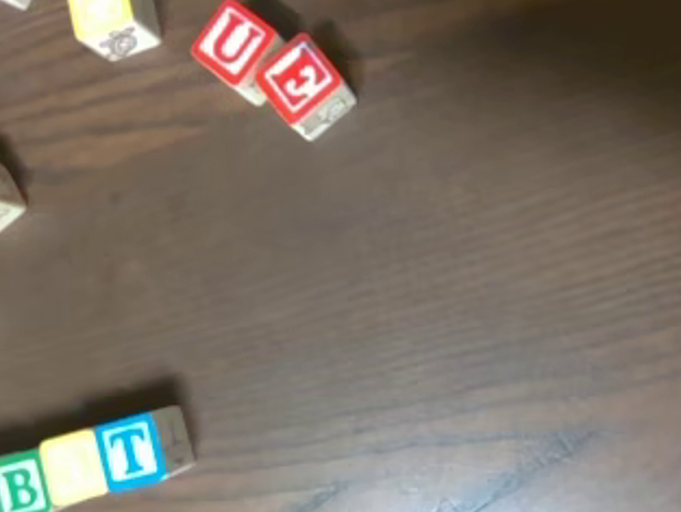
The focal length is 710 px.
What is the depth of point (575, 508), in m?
0.30
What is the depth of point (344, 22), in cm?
32.9
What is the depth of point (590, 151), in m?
0.30
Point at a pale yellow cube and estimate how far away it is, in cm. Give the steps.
Location: (75, 476)
Edge pixels: (64, 437), (82, 500)
Span in pixels = √((82 − 64)² + (500 − 437)²) = 66 px
Actual span ≈ 2.9 cm
Distance from the camera = focal length × actual span ÷ span in pixels = 710 × 2.9 ÷ 66 = 31.2 cm
